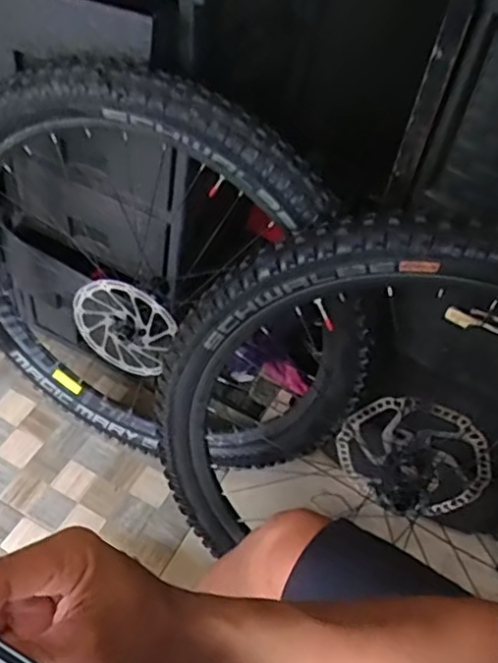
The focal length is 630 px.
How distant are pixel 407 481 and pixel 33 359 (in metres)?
0.690

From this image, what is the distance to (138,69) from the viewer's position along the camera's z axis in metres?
0.722

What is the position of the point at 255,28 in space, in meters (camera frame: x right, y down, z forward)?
(0.005, -0.451, 1.006)

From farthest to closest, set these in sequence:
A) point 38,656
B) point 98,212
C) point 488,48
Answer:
point 98,212 → point 488,48 → point 38,656

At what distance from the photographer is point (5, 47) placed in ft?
2.665

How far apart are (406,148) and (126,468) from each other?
739 millimetres

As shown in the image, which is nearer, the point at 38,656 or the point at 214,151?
the point at 38,656

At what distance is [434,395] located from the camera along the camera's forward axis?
2.939 feet

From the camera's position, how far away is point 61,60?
797mm

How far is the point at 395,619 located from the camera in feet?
1.244

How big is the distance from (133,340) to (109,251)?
233mm

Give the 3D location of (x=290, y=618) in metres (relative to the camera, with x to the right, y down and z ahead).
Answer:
(0.023, 0.166, 0.354)

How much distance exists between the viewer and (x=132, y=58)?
755 mm

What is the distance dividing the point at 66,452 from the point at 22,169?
0.520m

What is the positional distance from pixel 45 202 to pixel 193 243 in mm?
265

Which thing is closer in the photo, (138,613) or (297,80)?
(138,613)

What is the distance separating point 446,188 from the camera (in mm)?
746

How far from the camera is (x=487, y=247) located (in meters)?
0.634

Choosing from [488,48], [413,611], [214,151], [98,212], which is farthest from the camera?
[98,212]

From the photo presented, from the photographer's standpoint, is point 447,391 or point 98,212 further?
point 98,212

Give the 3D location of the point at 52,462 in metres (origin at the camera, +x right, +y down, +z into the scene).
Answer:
(-0.379, 0.254, 1.171)

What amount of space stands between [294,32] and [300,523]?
30.77 inches

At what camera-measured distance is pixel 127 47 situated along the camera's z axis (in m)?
0.749
